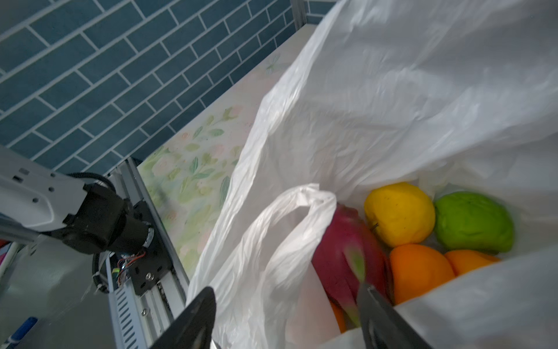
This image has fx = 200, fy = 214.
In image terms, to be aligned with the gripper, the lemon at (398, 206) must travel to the left.
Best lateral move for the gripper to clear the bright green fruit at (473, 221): left.
